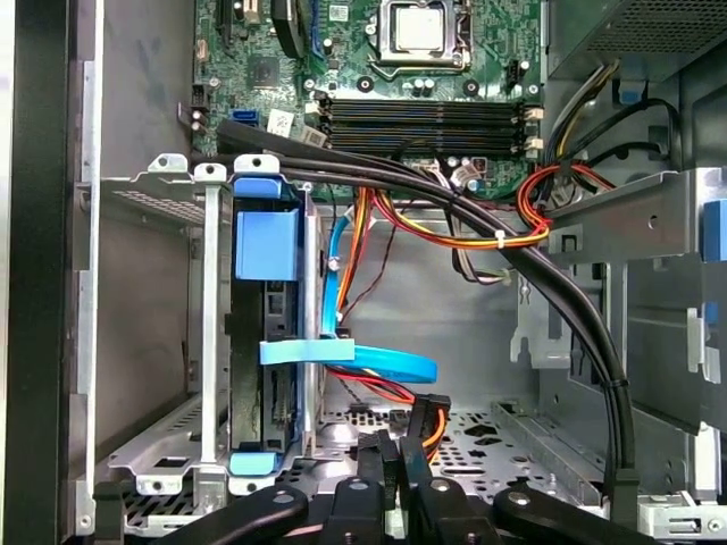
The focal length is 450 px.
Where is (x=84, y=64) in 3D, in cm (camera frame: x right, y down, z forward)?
(-10.2, -7.8, 16.3)

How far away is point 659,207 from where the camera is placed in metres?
0.193

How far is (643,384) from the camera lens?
0.206 meters

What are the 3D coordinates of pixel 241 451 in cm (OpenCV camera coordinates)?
(-4.8, 6.7, 17.4)

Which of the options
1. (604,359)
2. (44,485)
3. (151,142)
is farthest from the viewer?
(151,142)

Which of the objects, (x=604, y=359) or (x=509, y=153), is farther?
(x=509, y=153)

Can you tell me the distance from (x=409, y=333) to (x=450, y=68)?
0.629 ft

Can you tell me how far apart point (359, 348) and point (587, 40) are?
0.822 ft

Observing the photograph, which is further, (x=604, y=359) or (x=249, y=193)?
(x=604, y=359)

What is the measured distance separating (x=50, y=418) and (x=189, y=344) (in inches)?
6.67

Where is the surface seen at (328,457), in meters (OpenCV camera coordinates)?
(-0.017, 0.085, 0.214)

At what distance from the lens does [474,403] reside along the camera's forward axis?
0.331 metres

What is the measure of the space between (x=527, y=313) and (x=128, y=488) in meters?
0.225

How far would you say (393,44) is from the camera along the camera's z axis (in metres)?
0.314

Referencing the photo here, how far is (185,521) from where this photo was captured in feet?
0.525

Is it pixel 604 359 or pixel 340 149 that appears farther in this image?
pixel 340 149

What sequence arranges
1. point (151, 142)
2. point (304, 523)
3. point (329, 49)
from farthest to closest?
point (329, 49), point (151, 142), point (304, 523)

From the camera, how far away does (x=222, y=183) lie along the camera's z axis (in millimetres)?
176

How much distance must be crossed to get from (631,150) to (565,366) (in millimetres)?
176

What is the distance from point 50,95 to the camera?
0.156m

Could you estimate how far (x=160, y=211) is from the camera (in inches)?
10.00

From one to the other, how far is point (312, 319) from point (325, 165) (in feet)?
0.323

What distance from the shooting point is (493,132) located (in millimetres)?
314
